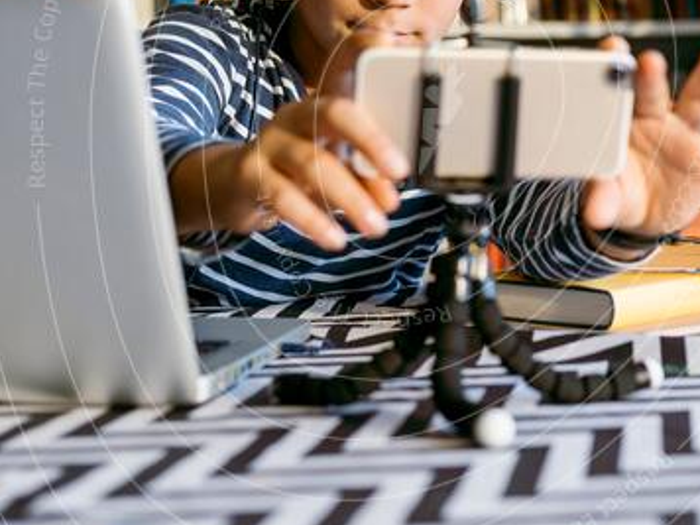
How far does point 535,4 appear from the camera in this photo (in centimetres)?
230

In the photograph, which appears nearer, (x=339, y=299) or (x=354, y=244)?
(x=339, y=299)

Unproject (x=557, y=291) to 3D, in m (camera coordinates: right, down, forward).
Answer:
(0.12, 0.02, 0.82)

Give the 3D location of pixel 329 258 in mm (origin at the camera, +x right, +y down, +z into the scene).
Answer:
(-17, -4, 1186)

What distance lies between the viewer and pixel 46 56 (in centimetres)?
57

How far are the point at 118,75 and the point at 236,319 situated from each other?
289 millimetres

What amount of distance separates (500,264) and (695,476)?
5.28ft

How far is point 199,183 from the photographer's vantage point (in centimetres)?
71

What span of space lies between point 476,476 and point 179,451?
0.12 m

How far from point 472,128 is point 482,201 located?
63 mm

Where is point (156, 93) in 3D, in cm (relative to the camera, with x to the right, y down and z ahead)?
(-12, -11, 91)

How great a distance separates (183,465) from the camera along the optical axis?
0.53m

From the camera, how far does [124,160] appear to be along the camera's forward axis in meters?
0.58

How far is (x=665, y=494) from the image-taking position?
473 millimetres

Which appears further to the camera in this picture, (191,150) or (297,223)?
(191,150)

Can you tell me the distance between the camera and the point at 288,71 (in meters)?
1.23

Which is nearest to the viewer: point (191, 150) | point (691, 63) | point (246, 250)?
point (191, 150)

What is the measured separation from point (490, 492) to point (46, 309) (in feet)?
0.73

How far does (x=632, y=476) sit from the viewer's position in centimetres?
49

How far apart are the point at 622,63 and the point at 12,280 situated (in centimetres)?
27

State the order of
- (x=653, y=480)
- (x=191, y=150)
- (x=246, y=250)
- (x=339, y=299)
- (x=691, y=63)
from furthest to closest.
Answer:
(x=691, y=63) > (x=246, y=250) > (x=339, y=299) > (x=191, y=150) > (x=653, y=480)

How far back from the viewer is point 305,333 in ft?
2.58

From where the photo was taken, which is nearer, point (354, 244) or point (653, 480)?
point (653, 480)
